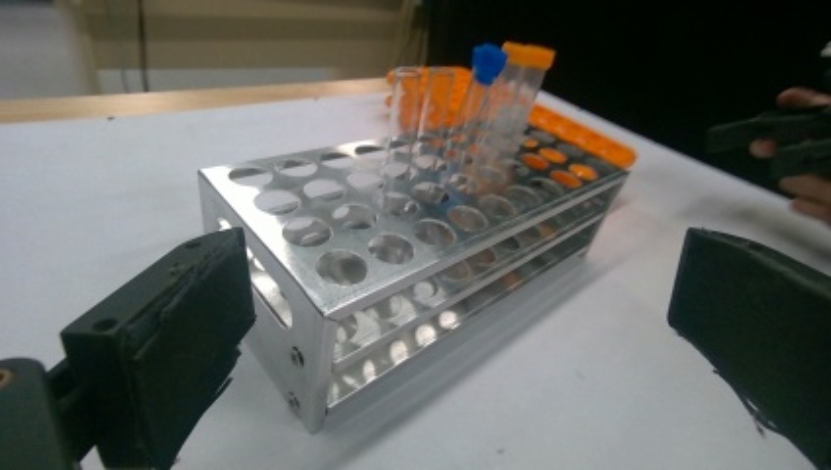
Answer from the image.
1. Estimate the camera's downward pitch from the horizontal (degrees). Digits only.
35
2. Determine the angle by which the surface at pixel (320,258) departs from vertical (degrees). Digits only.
84
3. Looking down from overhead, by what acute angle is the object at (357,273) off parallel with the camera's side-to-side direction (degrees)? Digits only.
41
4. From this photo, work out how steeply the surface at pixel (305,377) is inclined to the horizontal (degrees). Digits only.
90
